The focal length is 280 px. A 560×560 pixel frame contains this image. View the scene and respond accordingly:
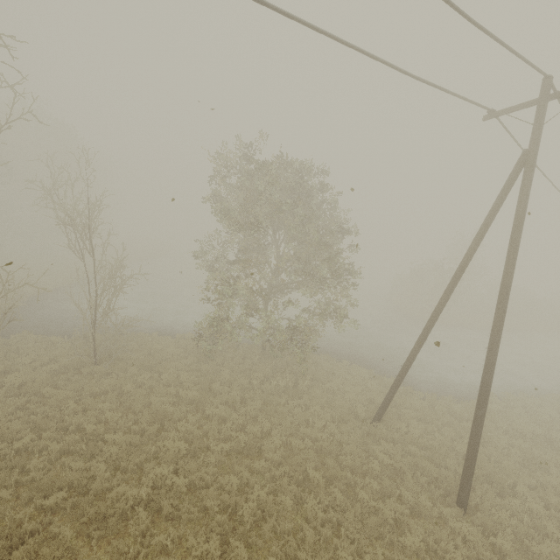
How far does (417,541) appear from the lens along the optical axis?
23.5ft

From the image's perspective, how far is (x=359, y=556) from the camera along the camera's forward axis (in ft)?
23.3

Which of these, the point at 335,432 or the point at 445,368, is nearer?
the point at 335,432

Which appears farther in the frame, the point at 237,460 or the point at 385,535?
the point at 237,460

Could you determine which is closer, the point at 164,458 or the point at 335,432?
the point at 164,458

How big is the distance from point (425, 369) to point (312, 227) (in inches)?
494

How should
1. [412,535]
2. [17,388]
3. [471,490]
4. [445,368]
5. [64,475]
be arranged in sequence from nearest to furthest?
[412,535]
[64,475]
[471,490]
[17,388]
[445,368]

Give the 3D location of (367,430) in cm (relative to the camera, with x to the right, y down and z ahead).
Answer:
(363, 619, 1155)

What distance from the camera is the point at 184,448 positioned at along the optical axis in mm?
8953

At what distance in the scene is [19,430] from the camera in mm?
9227

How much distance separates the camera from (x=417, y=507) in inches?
332

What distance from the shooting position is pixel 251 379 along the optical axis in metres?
14.5

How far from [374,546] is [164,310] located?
2043 cm

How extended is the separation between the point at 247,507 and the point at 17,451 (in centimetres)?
734

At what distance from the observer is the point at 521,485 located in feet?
30.9

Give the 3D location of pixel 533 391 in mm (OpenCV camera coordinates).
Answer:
(15818, 6966, 17484)

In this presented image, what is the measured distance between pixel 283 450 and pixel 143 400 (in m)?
6.00

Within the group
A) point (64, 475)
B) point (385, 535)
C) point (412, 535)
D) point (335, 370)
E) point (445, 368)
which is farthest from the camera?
point (445, 368)

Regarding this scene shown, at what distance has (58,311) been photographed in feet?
64.8

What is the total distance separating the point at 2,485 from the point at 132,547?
14.1ft

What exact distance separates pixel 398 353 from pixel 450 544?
14.1 meters

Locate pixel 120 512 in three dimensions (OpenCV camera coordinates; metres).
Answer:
(-4.08, 5.94, 7.16)

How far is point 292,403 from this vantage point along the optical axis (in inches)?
509
